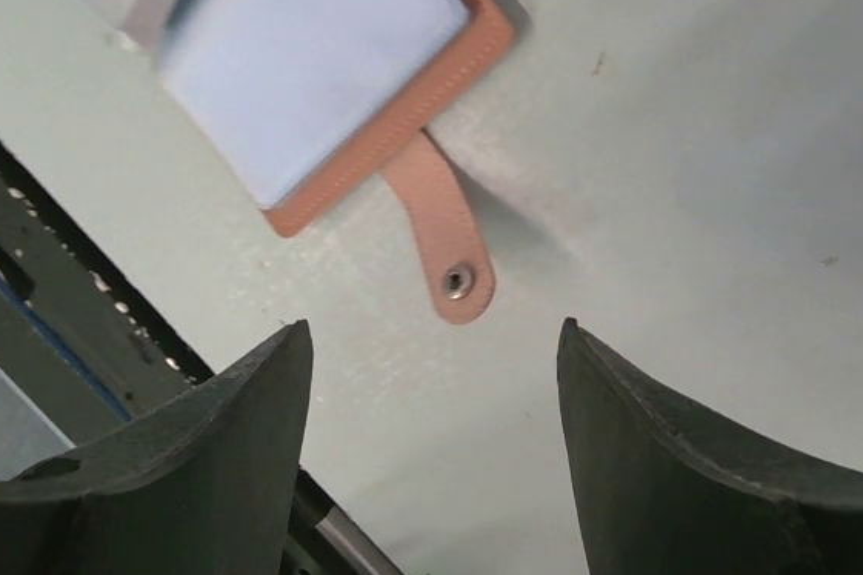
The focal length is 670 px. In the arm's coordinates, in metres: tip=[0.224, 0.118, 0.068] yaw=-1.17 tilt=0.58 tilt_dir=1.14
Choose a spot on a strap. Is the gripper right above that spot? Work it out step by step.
Strap: pixel (417, 172)
Spot straight below the gripper: (493, 259)
Offset right in the picture ≈ -0.030 m
Offset up in the picture ≈ 0.016 m
Picture right, in the arm's axes = (cos(yaw), sin(yaw)) = (cos(-1.17), sin(-1.17)) = (0.390, -0.921)
Picture up, in the arm's axes = (-sin(yaw), cos(yaw)) = (0.921, 0.390)
Move = offset right · picture right + offset up · picture up = -0.030 · (0.390, -0.921) + 0.016 · (0.921, 0.390) = (0.003, 0.034) m
Target = tip + move = (0.224, 0.118) + (0.003, 0.034) = (0.227, 0.152) m
Distance to move = √(0.003² + 0.034²) = 0.034 m
Lined up (within 0.02 m)? 0.034 ≥ 0.02, so no
